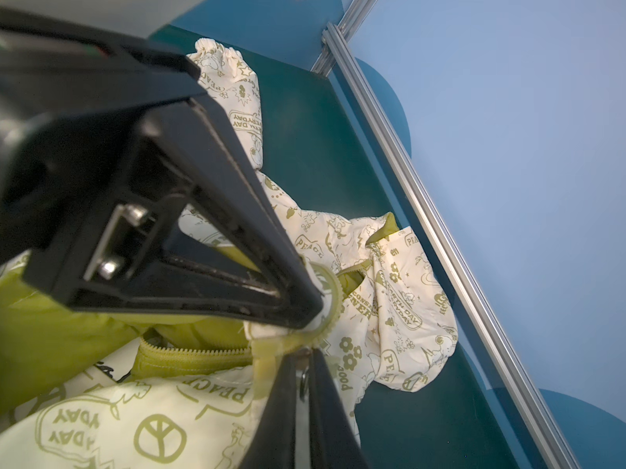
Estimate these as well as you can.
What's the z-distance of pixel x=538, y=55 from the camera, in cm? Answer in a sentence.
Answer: The z-distance from the camera to pixel x=538, y=55 is 40.3 centimeters.
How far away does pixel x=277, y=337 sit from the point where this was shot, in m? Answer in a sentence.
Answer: Looking through the camera, pixel x=277, y=337 is about 0.107 meters away.
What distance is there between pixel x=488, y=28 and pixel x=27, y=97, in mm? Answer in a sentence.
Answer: The Euclidean distance from pixel x=488, y=28 to pixel x=27, y=97 measures 615 millimeters.
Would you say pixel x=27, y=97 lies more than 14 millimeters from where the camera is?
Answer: yes
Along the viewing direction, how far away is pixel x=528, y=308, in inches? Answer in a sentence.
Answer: From the lens, pixel x=528, y=308 is about 18.0 inches away.
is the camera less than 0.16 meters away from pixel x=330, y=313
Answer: yes
